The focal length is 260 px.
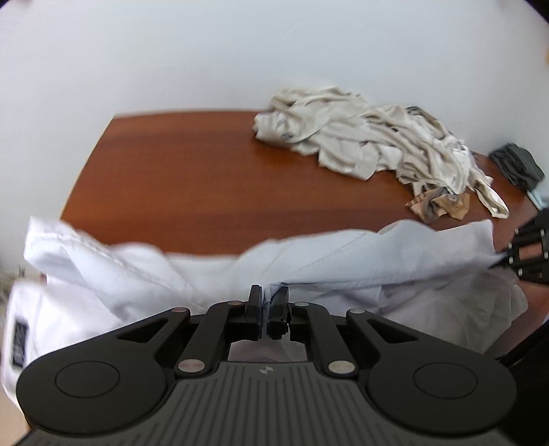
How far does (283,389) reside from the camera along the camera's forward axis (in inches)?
2.08

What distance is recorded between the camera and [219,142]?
0.460 metres

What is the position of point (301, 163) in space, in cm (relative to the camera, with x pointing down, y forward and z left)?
(-12.1, 45.4, -5.9)

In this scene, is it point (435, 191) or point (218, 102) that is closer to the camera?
point (435, 191)

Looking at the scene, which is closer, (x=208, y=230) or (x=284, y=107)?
(x=208, y=230)

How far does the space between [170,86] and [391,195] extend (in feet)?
1.702

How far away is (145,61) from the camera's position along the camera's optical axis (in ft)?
1.366

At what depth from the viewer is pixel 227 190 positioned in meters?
0.376

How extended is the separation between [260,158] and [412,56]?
53.1 centimetres

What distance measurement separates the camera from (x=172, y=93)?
49.4 centimetres

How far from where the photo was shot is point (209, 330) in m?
0.078

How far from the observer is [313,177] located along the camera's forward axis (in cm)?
43.2

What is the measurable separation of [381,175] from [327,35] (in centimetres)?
34.4

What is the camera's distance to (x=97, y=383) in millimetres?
46

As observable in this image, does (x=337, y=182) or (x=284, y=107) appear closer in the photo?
(x=337, y=182)

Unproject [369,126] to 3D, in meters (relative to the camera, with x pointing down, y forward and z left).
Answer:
(-0.227, 0.502, -0.220)

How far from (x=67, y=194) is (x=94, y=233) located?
51.4 cm

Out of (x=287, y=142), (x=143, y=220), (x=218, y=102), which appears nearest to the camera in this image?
(x=143, y=220)

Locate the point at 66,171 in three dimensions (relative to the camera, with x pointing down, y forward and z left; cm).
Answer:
(-16.6, 54.9, 57.5)

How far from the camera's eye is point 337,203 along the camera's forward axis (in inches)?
15.57

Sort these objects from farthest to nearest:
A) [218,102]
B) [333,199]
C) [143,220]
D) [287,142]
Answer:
[218,102], [287,142], [333,199], [143,220]

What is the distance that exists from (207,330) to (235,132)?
474mm

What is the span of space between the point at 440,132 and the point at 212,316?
776mm
